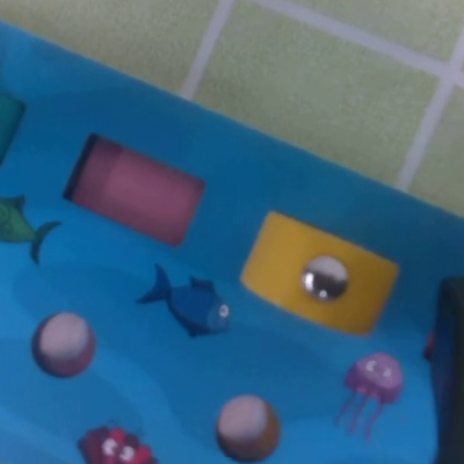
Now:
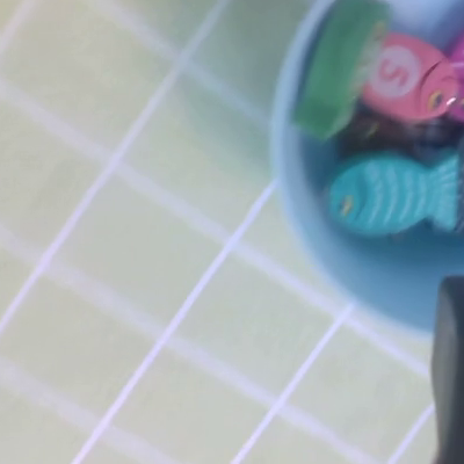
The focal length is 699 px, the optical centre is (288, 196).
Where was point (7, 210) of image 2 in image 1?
out of view
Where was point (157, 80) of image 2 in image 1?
out of view
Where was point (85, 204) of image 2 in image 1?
out of view
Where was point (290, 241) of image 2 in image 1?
out of view
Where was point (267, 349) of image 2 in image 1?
out of view
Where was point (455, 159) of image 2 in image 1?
out of view
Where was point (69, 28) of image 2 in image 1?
out of view
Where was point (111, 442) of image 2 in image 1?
out of view
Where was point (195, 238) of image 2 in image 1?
out of view
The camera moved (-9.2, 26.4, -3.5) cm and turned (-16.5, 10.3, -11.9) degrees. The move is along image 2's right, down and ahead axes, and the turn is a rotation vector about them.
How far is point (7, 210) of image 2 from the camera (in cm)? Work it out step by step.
Match in image 1: out of view, so can't triangulate
Depth: about 23.3 cm
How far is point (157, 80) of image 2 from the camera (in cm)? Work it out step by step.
Match in image 1: out of view, so can't triangulate
Depth: about 23.0 cm
